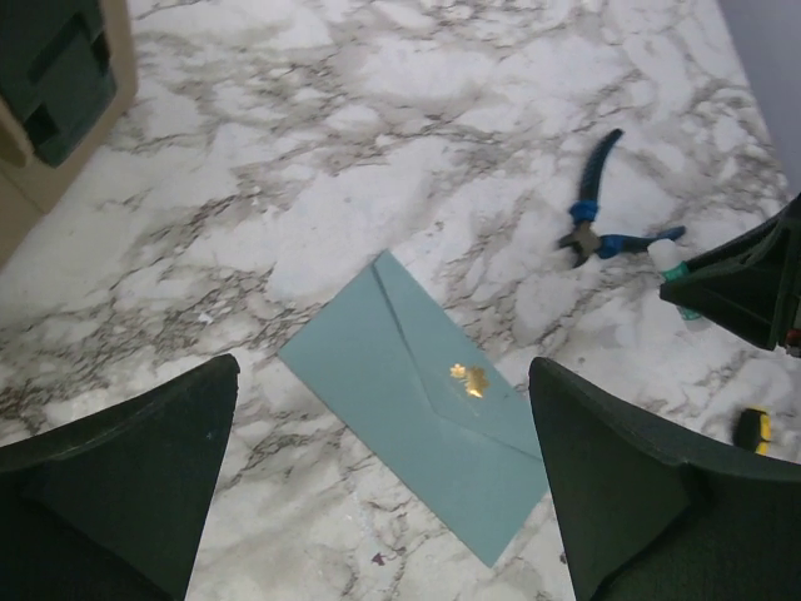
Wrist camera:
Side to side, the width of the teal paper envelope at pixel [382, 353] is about 111 millimeters.
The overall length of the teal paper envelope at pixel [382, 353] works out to 220 millimeters.
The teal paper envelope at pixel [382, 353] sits 353 millimeters from the camera.
